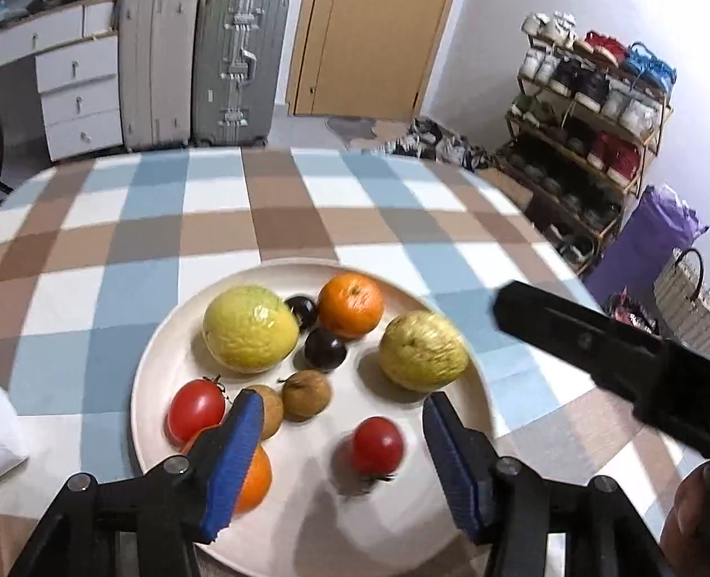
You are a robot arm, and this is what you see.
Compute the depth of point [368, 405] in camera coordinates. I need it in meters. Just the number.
0.197

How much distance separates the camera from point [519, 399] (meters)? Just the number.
0.229

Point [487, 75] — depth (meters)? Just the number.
1.678

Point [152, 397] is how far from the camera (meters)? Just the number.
0.152

